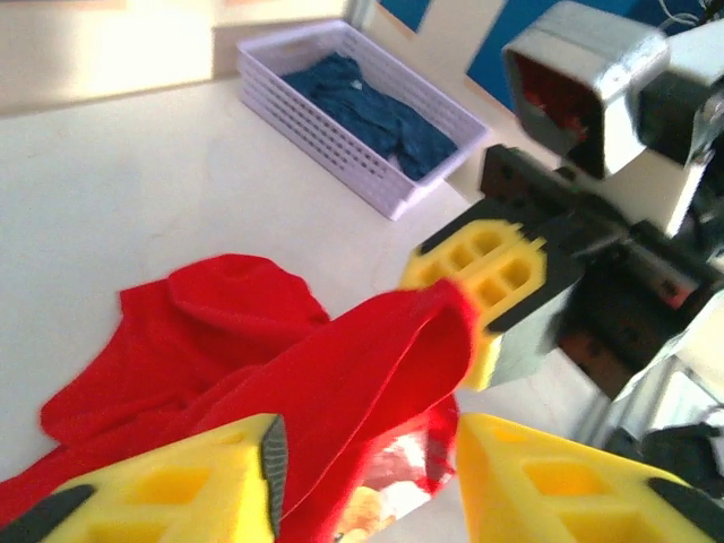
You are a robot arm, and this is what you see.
Give the depth of point (212, 119) relative to the camera. Tell me briefly.
=> The z-distance from the camera to point (212, 119) is 634 millimeters.
What's the distance from my viewpoint to point (101, 188)? Tell me briefly.
=> The distance between the lens and point (101, 188) is 501 millimeters.
What distance is point (97, 386) from the camera at? Tell me briefly.
=> Point (97, 386) sits 366 millimeters from the camera.
